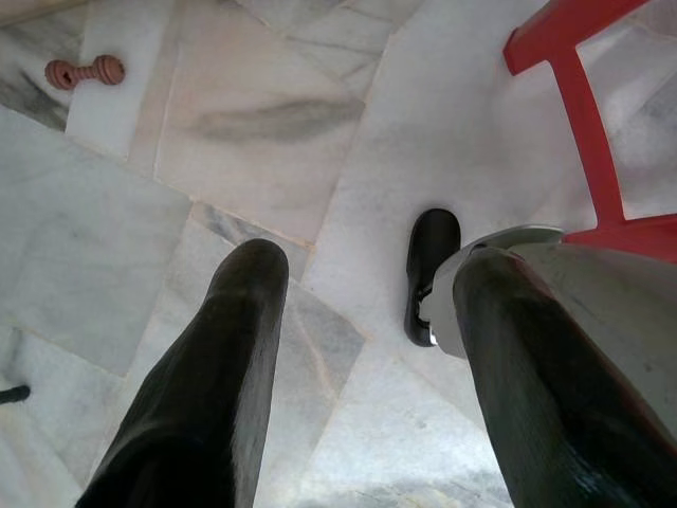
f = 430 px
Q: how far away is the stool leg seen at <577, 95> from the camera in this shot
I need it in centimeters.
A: 47.6 cm
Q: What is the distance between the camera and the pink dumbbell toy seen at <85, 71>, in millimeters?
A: 639 mm
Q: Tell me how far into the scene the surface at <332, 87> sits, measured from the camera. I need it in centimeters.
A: 61.8 cm
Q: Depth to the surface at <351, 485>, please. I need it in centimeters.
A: 67.9 cm
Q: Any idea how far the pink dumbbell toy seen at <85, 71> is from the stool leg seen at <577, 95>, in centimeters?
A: 67.6 cm
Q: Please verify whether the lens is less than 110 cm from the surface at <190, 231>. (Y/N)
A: Y
